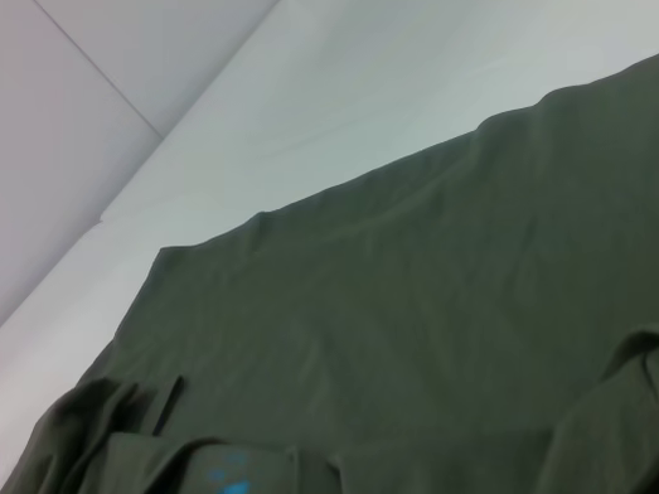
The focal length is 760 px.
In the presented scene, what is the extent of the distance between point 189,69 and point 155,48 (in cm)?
6.2

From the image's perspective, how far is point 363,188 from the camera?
1.813 feet

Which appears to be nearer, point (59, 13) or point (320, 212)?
point (320, 212)

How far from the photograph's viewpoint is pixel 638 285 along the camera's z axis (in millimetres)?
307

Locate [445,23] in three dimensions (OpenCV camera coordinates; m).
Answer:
(0.109, -0.211, 0.717)

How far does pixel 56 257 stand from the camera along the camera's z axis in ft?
3.375

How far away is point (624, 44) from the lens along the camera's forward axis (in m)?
0.472

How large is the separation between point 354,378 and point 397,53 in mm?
440

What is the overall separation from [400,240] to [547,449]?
0.203 m

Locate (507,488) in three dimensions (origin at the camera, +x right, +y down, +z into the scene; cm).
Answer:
(6.5, 8.8, 27.9)

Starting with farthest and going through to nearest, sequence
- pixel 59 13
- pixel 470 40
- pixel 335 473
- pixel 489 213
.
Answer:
pixel 59 13 > pixel 470 40 > pixel 489 213 > pixel 335 473

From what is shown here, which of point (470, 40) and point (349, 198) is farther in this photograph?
point (470, 40)

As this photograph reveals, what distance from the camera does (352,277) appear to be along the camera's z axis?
466mm

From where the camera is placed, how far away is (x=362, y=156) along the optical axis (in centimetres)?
61.3

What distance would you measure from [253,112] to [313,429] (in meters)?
0.606

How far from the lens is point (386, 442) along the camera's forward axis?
0.334m

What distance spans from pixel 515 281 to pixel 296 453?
0.132m

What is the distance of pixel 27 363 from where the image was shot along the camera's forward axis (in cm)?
77.8

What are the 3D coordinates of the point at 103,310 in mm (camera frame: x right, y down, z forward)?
(-216, 61, 745)

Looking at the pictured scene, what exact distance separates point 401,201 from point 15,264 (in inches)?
26.36

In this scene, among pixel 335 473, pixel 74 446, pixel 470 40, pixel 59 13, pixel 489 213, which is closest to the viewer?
pixel 335 473

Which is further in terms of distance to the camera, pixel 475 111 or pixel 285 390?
pixel 475 111

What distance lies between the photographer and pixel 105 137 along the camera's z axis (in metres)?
1.104
